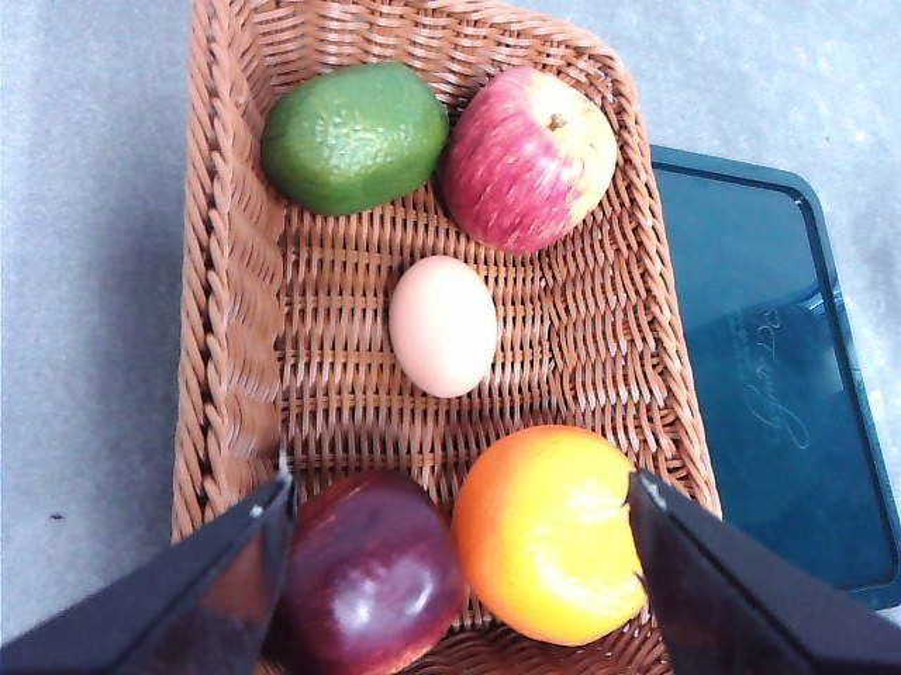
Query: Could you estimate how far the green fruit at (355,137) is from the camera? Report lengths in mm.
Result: It's 242 millimetres away.
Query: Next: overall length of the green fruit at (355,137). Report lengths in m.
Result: 0.078 metres.
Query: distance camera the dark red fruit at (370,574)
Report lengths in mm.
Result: 189 millimetres, roughly.
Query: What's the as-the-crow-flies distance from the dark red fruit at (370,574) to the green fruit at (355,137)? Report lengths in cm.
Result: About 15.5 centimetres, straight-line.
